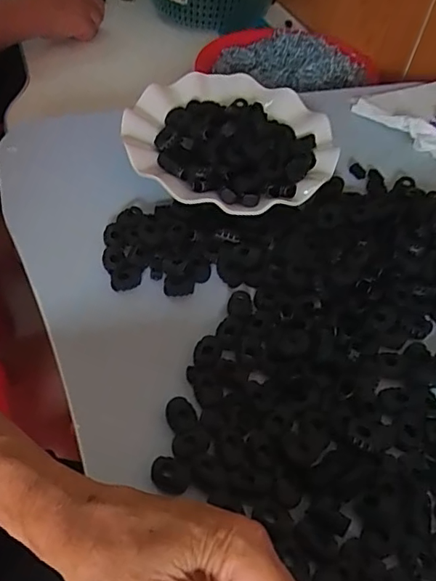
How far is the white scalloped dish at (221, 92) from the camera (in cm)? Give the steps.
Endpoints: (122, 116), (335, 167)
Actual size ≈ 19.0 cm
Apparent size = √((335 − 122)² + (167 − 116)²) = 219 px
Focal length ≈ 520 px
Distance = focal length × actual size / apparent size = 520 × 19.0 / 219 = 45.1 cm
